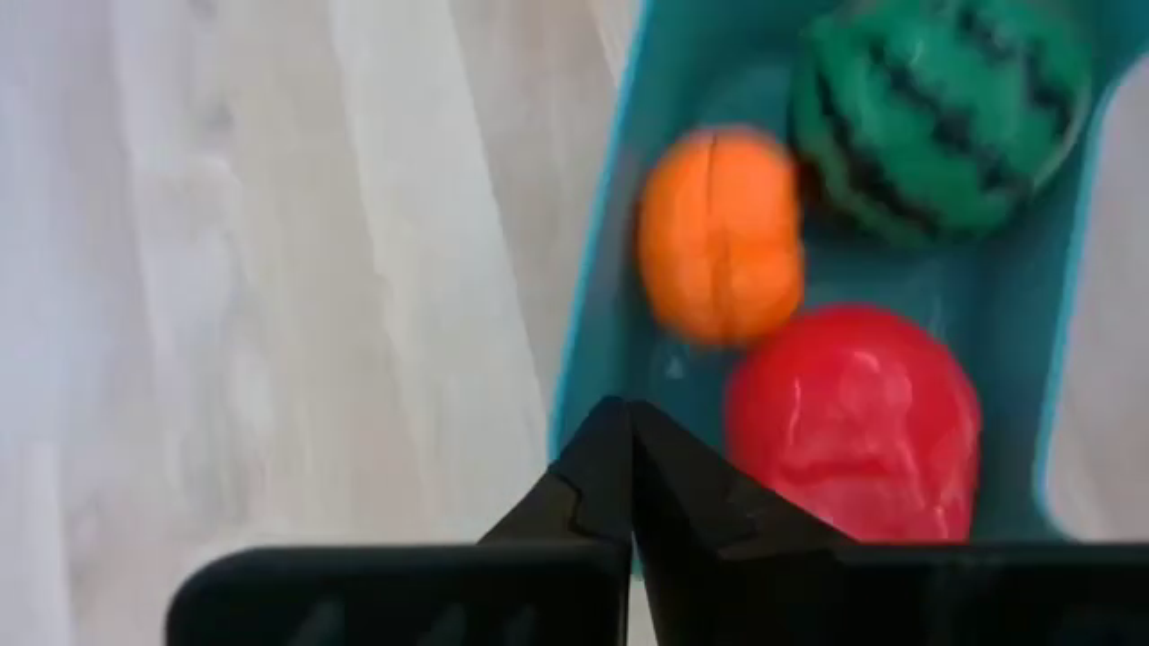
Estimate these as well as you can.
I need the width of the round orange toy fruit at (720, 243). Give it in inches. 1.4 inches
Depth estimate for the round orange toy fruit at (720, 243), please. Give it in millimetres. 127 millimetres
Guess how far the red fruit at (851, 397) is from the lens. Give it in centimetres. 11.4 centimetres
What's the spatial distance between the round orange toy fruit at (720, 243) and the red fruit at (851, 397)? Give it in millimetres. 41 millimetres
